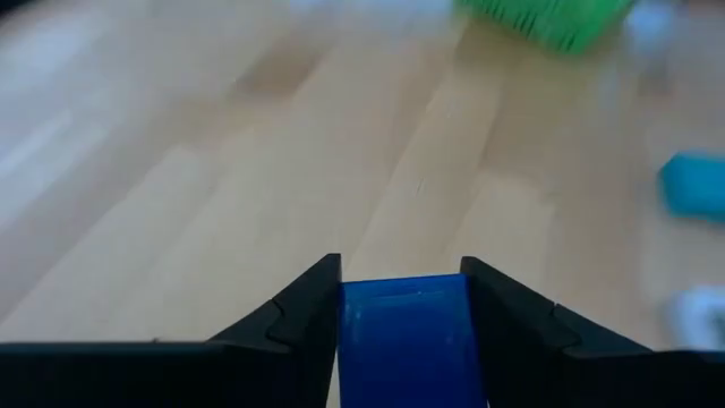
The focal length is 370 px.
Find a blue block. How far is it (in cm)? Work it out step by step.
Position in the image: (406, 350)
Opposite edges: (338, 349), (474, 340)
Size in the image = √((474 − 338)² + (349 − 340)²) = 136 px
True size ≈ 3.0 cm
Distance = focal length × true size / size in the image = 370 × 3.0 / 136 = 8.2 cm
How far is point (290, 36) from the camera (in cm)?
31.0
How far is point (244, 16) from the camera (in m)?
0.33
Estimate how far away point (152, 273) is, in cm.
18.8
